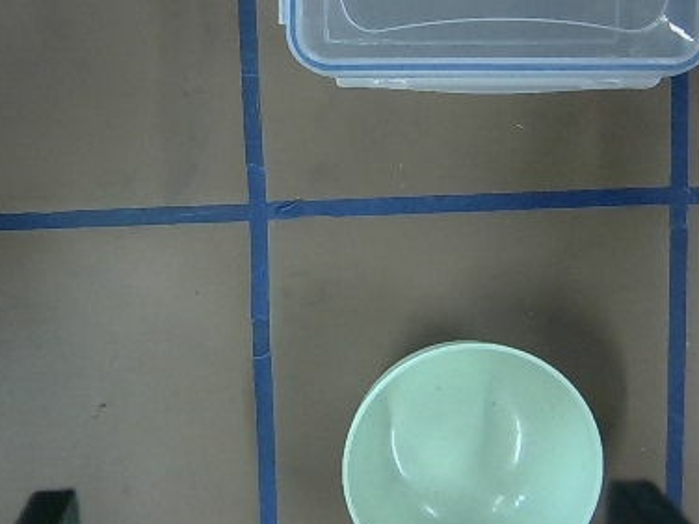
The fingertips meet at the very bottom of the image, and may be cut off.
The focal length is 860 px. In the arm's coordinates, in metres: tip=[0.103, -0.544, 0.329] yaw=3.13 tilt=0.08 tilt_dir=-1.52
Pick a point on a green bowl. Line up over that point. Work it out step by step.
Green bowl: pixel (476, 463)
Where the gripper would land: (300, 274)
Error right in the picture ≈ 0.099 m
Error up in the picture ≈ -0.113 m
Picture right, in the arm's axes = (cos(yaw), sin(yaw)) = (cos(3.13), sin(3.13)) = (-1.000, 0.012)
Picture up, in the arm's axes = (-sin(yaw), cos(yaw)) = (-0.012, -1.000)
Move = error right × picture right + error up × picture up = 0.099 × (-1.000, 0.012) + (-0.113) × (-0.012, -1.000) = (-0.098, 0.114) m
New position = tip + move = (0.103, -0.544) + (-0.098, 0.114) = (0.005, -0.430) m
Length of the move = √((-0.098)² + 0.114²) = 0.150 m
Lined up already (within 0.02 m)? 0.150 ≥ 0.02, so no
